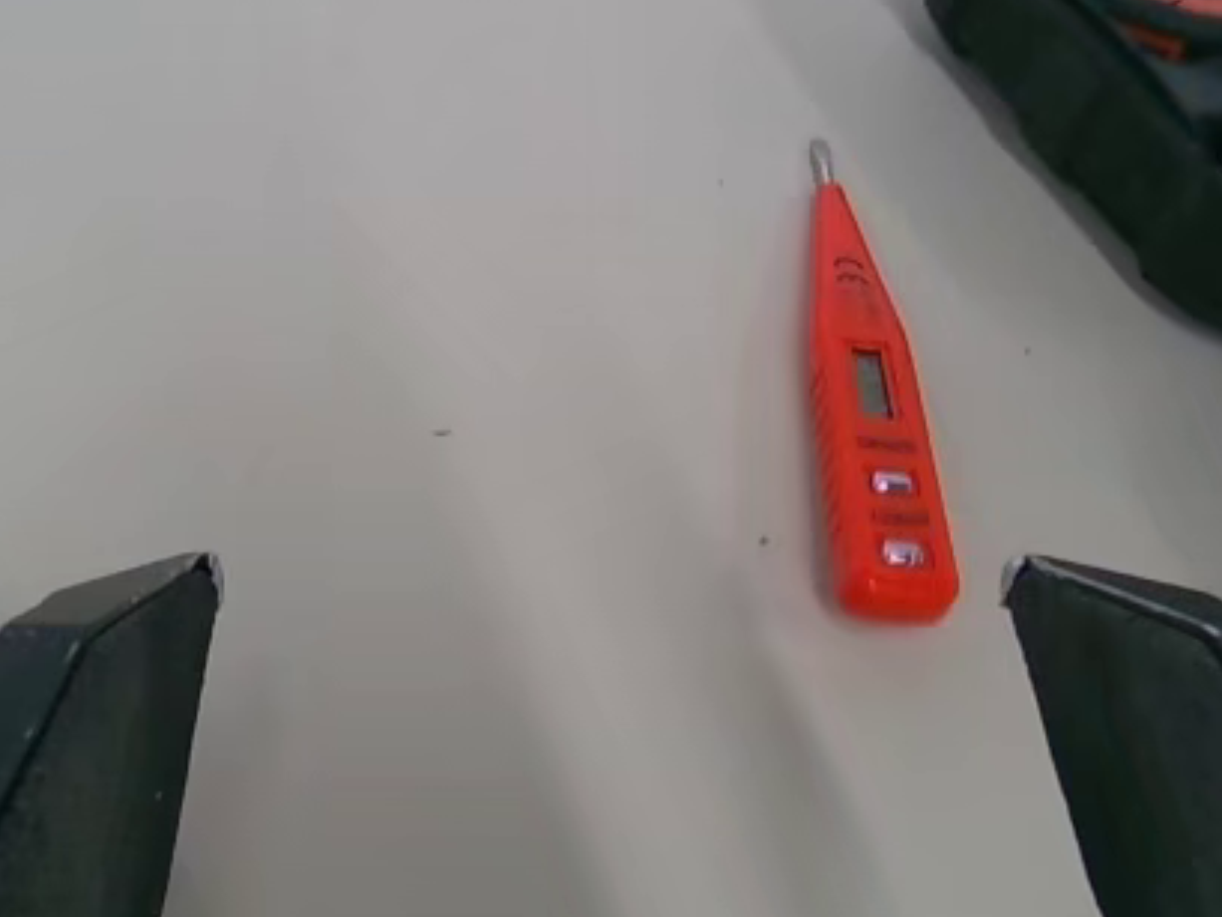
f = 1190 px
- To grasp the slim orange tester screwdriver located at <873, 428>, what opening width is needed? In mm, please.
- Looks like 17 mm.
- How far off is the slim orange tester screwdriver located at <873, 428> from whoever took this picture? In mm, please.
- I'd say 182 mm.
